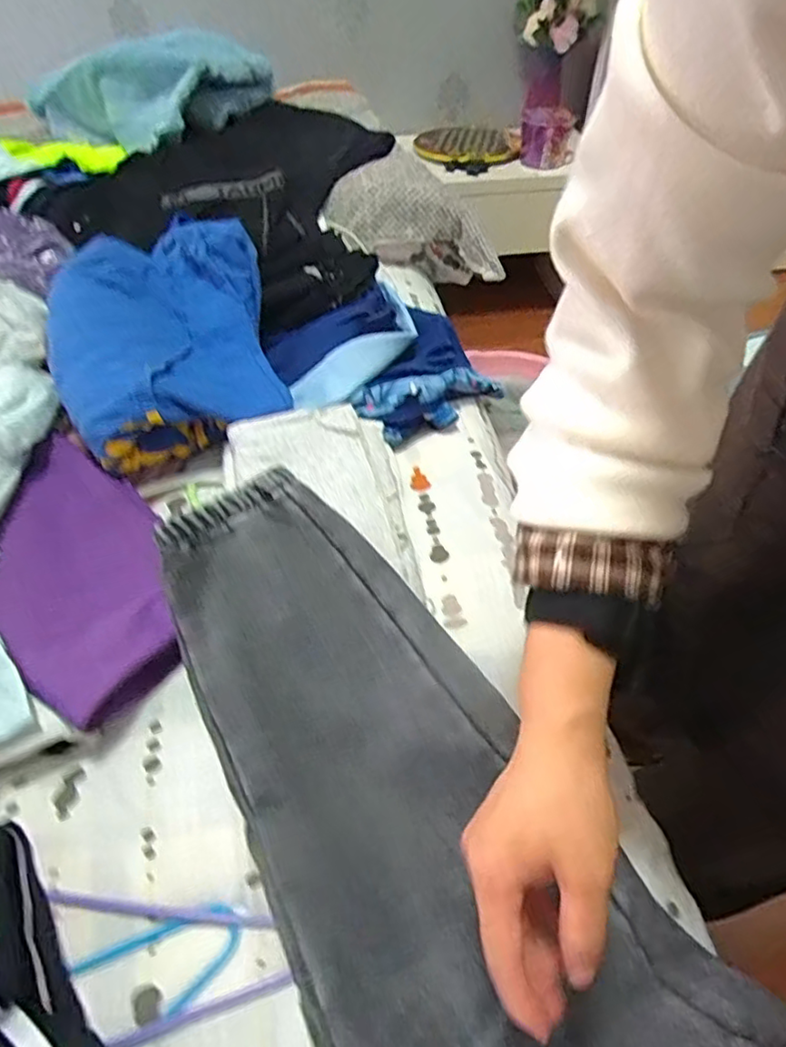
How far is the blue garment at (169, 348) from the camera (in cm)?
62.8
